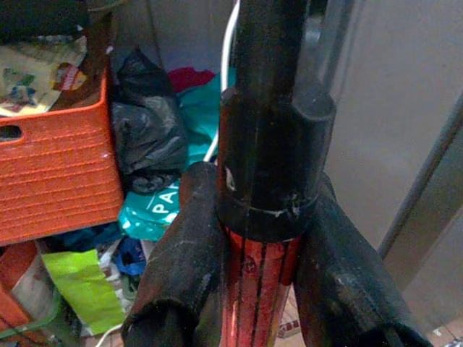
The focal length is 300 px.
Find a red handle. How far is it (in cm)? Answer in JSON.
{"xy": [255, 290], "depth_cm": 7.7}
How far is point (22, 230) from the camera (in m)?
0.427
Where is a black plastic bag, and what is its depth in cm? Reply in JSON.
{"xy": [148, 133], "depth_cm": 42.3}
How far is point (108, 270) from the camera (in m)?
0.582
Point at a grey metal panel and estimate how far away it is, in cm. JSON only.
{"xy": [391, 123], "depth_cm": 39.1}
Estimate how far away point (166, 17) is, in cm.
65.9
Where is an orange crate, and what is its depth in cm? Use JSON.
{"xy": [54, 181], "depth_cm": 38.7}
